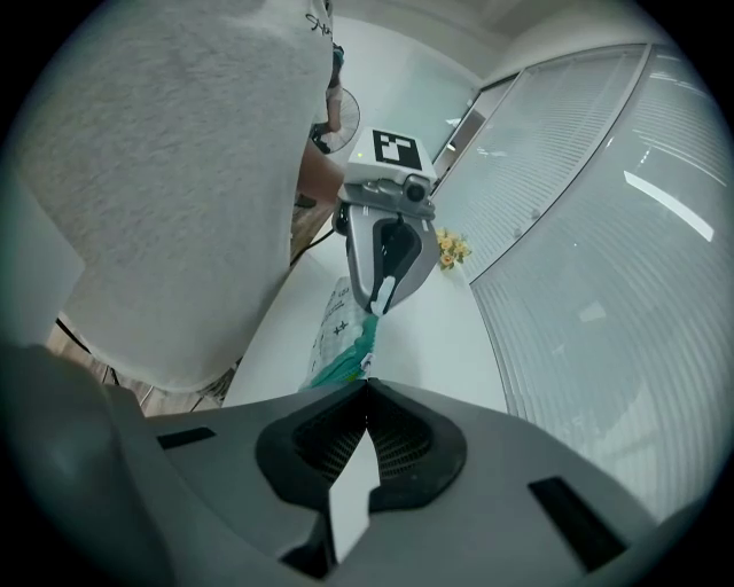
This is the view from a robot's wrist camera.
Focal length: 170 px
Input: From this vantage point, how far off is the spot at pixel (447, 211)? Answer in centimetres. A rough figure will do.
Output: I'd estimate 106 cm.
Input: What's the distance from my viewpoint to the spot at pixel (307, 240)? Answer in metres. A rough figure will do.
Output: Around 1.63 m.
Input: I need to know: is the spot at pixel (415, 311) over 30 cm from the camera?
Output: yes
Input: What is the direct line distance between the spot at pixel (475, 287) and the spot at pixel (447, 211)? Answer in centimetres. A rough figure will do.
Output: The distance is about 68 cm.
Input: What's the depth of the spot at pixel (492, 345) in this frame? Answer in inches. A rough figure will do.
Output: It's roughly 19 in from the lens.
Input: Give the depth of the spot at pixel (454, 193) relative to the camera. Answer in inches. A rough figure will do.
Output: Depth: 41 in.
